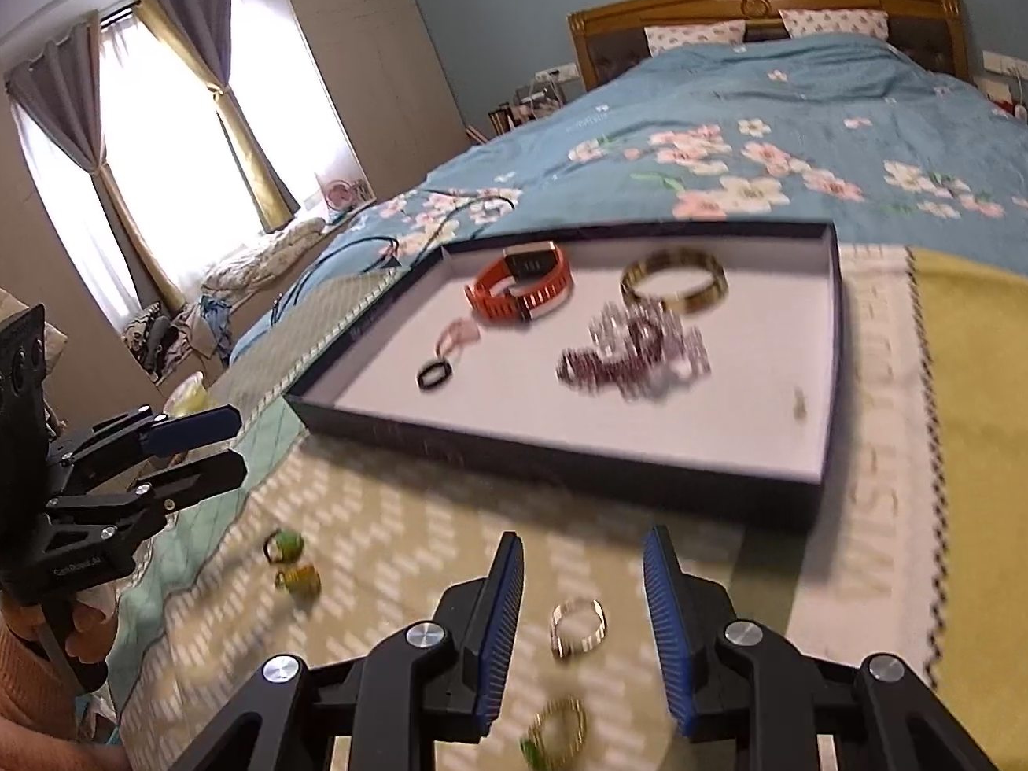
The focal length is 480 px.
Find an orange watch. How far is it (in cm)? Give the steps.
Pixel: (540, 267)
Edge pixels: (476, 314), (563, 251)
Apparent size = sqrt((563 - 476)^2 + (314 - 251)^2) = 107 px
True size: about 7.1 cm
Distance = focal length * true size / apparent size = 480 * 7.1 / 107 = 31.9 cm
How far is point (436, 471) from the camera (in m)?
0.223
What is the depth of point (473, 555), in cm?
18.3
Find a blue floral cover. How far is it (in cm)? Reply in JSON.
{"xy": [834, 128], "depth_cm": 72.6}
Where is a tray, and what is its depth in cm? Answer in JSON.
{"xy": [728, 448], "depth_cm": 18.4}
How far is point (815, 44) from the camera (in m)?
1.178
